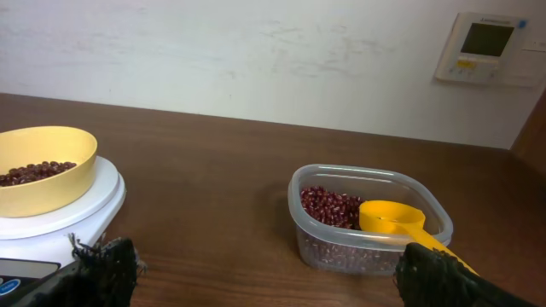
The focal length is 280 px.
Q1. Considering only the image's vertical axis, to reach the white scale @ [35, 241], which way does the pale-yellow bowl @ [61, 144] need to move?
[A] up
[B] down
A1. [B]

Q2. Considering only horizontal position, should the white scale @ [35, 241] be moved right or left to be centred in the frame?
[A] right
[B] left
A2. [A]

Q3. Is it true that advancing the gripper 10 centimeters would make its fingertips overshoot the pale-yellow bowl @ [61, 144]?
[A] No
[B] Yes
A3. [A]

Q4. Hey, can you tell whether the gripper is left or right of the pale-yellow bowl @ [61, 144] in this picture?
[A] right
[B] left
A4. [A]

